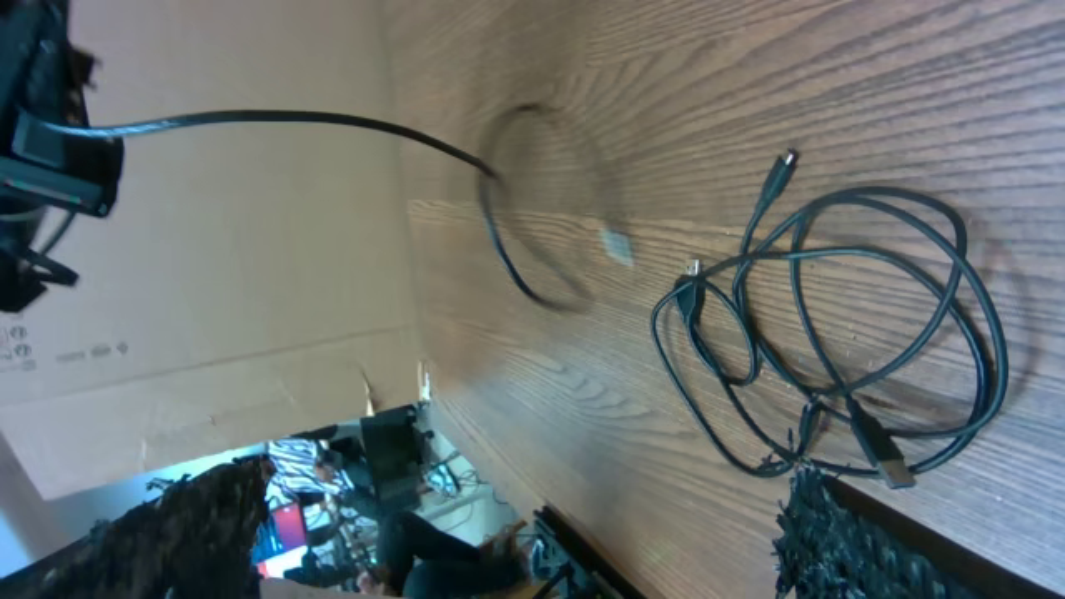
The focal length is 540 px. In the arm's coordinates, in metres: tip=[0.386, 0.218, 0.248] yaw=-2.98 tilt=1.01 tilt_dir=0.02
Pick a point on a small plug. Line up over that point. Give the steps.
Small plug: at (874, 440)
Spot straight below the gripper: (1045, 283)
Error right in the image ≈ -0.040 m
Error up in the image ≈ -0.089 m
Image right, in the arm's axes = (cos(yaw), sin(yaw)) = (cos(-2.98), sin(-2.98)) = (-0.987, -0.161)
Image up, in the arm's axes = (-sin(yaw), cos(yaw)) = (0.161, -0.987)
Move = error right × image right + error up × image up = -0.040 × (-0.987, -0.161) + (-0.089) × (0.161, -0.987) = (0.025, 0.094) m
New position = tip + move = (0.386, 0.218) + (0.025, 0.094) = (0.411, 0.312) m
Distance to move = √(0.025² + 0.094²) = 0.097 m
Lined up to begin with (within 0.02 m)? 0.097 ≥ 0.02, so no
